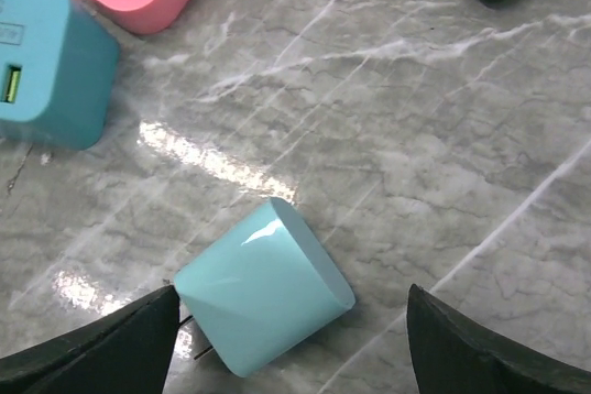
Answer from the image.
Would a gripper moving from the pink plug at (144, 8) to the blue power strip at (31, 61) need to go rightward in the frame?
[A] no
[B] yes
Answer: A
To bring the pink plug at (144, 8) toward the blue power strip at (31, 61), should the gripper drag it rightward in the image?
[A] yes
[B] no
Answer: B
